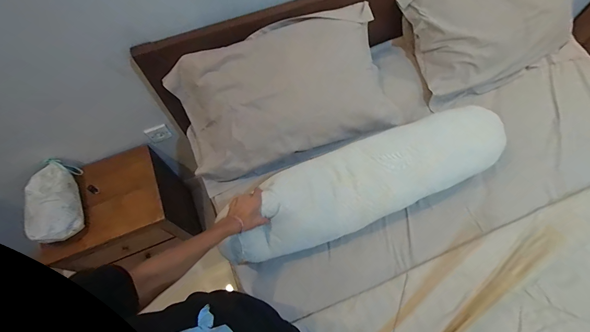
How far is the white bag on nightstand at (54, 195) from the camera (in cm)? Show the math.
Edges: (54, 158), (54, 242)
Real span ≈ 28.2 cm
Span in pixels = 242 - 158 = 84 px
Focal length ≈ 300 px
Depth = focal length * real span / span in pixels = 300 * 28.2 / 84 = 100.7 cm
